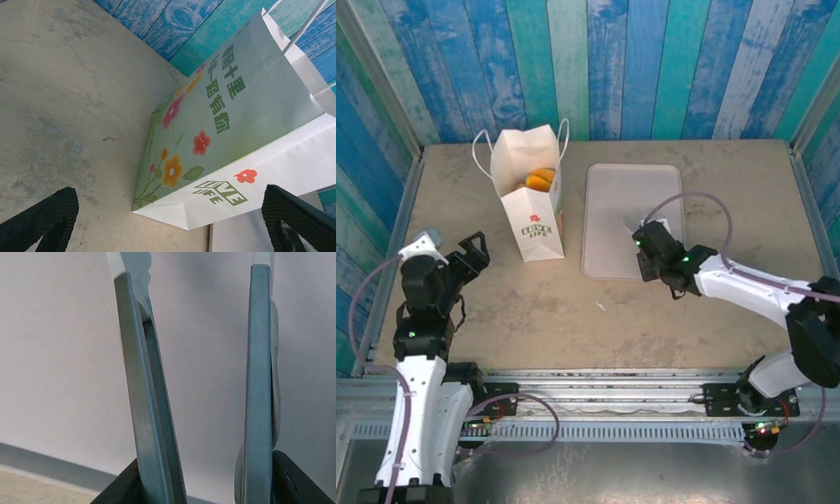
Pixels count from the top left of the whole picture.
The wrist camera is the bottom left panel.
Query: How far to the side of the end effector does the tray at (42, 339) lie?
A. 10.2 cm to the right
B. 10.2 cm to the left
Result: B
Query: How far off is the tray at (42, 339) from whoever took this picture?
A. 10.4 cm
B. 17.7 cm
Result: B
